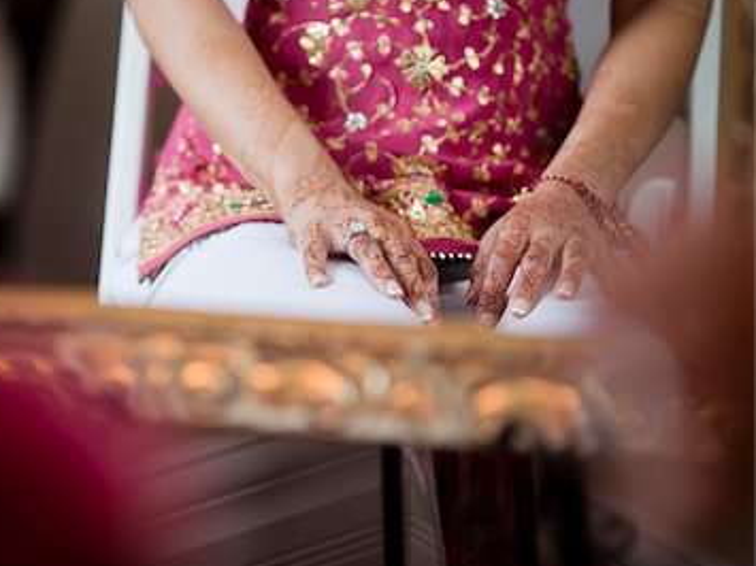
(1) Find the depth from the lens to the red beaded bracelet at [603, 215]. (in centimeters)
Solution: 114.3 centimeters.
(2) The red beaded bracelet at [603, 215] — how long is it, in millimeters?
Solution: 68 millimeters.
